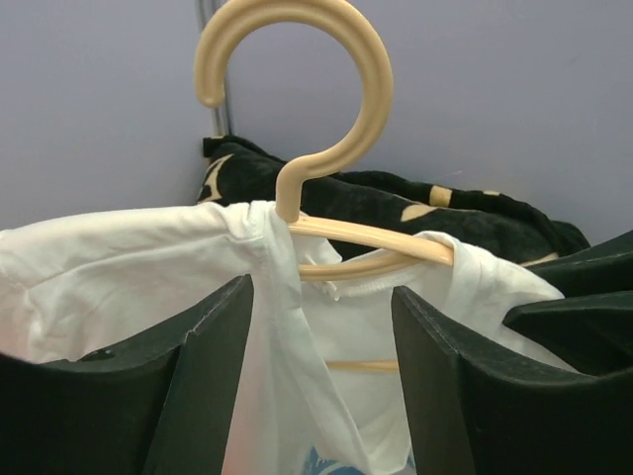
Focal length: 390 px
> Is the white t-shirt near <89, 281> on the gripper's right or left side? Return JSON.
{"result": "left"}
